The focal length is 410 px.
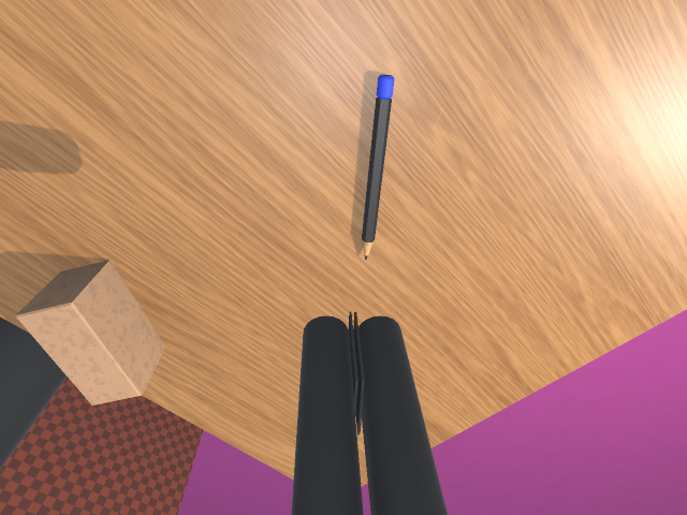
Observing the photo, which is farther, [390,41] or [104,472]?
[104,472]

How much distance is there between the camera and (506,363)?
0.892 feet

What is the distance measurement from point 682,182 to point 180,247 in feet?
0.864

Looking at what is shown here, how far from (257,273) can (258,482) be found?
1394 mm

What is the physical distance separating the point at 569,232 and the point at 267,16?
0.184 meters

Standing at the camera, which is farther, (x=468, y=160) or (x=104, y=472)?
(x=104, y=472)

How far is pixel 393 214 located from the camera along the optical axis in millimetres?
213

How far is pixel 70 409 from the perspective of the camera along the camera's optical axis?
520 mm

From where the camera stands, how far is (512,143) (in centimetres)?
19.6

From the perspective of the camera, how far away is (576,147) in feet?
0.649

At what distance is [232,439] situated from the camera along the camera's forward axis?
0.999ft

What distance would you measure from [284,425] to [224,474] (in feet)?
4.136

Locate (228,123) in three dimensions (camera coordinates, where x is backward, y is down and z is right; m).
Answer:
(-0.187, -0.061, -0.053)

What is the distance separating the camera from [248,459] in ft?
4.309

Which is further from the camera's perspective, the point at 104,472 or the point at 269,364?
the point at 104,472

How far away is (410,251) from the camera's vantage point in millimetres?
225

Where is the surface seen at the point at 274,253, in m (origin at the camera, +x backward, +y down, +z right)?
(-0.223, -0.002, -0.038)
